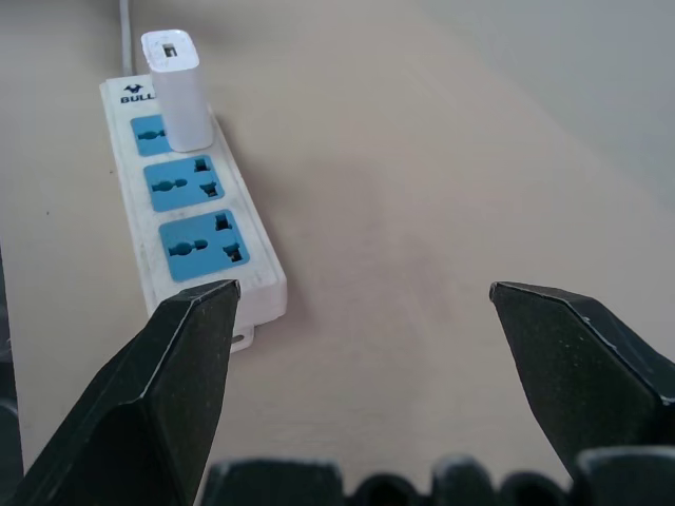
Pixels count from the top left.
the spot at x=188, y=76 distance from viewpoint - 20 centimeters
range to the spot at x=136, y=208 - 20 centimeters
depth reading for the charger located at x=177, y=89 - 20 centimeters
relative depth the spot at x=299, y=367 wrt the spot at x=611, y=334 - 13 centimeters
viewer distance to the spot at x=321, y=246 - 24 centimeters
